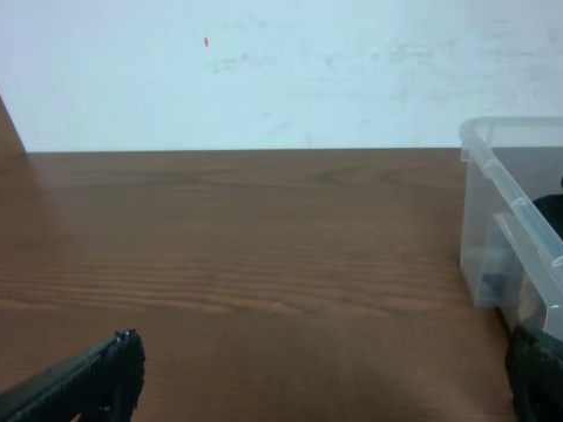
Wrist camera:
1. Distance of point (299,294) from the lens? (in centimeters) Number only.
34.3
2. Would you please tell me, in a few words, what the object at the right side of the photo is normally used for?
Holding or storing things
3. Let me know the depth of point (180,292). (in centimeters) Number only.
36.1
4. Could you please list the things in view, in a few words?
Wooden table, clear plastic bin, white wall, black gripper fingers
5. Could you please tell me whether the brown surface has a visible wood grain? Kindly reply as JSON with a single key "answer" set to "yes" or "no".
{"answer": "yes"}
